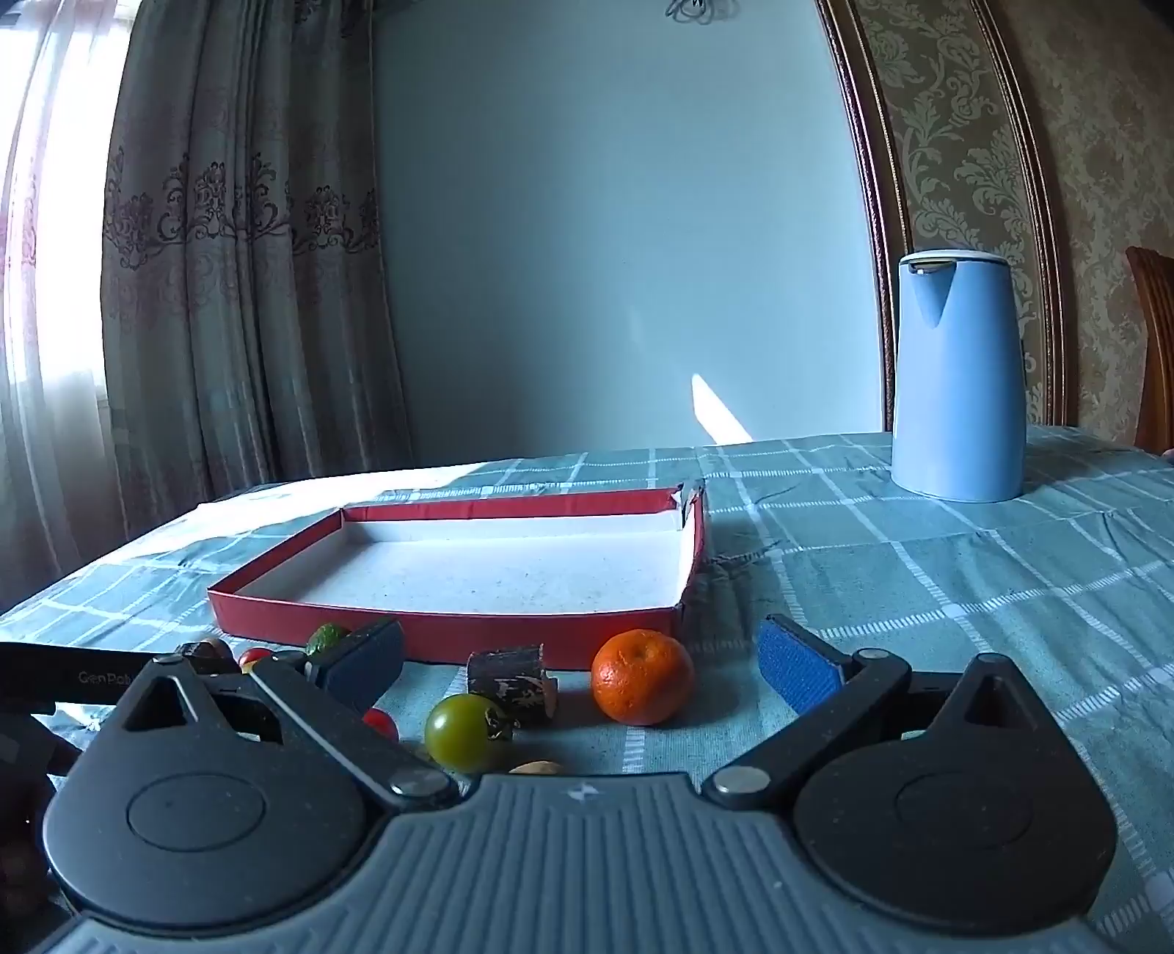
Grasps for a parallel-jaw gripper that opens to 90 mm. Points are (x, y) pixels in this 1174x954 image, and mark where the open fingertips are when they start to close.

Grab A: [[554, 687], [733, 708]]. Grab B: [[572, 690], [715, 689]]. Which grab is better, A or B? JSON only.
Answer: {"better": "B", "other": "blocked"}

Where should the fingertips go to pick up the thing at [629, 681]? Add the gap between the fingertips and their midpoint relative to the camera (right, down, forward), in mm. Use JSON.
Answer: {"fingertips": [[567, 698], [718, 686]], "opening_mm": 65, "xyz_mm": [27, 88, 225]}

